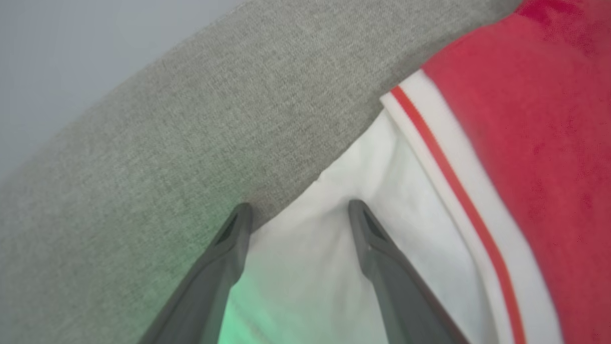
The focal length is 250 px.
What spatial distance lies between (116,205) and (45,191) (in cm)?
4.5

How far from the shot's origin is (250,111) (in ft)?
0.374

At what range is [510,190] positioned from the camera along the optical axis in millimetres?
94

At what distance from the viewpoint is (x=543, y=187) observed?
0.302 feet

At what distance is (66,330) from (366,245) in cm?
14.3

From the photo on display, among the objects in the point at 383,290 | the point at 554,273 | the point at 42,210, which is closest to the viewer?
the point at 383,290

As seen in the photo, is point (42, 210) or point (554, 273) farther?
point (42, 210)

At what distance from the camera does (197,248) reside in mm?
104

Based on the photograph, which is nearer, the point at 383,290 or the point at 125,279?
the point at 383,290

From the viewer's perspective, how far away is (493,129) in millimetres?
96

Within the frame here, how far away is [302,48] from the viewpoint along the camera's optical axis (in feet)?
0.376

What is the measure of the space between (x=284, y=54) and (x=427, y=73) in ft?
0.213

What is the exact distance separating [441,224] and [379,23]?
0.308 ft

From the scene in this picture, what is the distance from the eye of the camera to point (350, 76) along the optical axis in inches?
4.41

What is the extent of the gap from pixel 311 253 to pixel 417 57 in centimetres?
9.8

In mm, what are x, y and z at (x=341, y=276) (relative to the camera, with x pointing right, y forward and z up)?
(14, 97, -41)

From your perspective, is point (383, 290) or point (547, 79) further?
point (547, 79)

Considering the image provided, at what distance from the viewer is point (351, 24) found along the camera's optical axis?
0.114 m

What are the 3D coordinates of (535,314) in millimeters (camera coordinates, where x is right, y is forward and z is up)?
(88, 90, -54)

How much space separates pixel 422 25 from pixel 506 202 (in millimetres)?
84

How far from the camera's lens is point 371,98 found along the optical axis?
0.111 meters

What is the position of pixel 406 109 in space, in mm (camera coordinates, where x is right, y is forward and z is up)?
(43, 102, 26)

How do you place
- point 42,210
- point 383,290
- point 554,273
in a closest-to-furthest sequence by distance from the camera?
point 383,290
point 554,273
point 42,210
